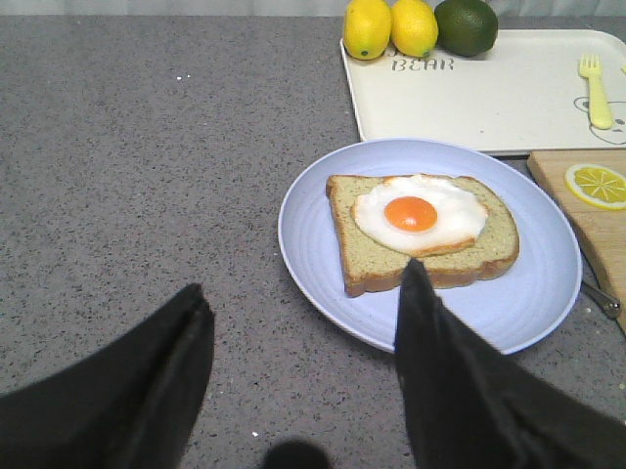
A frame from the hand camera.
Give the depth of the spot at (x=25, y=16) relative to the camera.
Roughly 70.0 cm from the viewpoint.
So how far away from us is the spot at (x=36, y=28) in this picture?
Close to 66.9 cm.
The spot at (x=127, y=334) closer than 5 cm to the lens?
Nope.
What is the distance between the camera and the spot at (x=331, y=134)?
Maybe 50.6 cm.
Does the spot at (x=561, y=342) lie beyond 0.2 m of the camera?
Yep.
